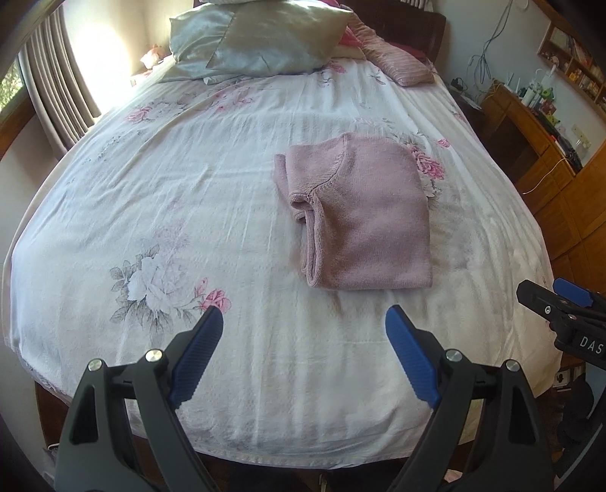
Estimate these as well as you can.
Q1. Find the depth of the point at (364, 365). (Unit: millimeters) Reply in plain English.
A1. Somewhere near 292 mm.

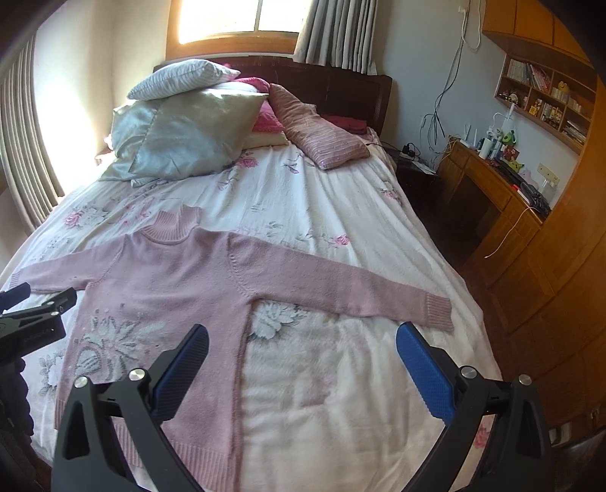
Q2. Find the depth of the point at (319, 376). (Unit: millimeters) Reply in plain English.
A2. Somewhere near 373 mm.

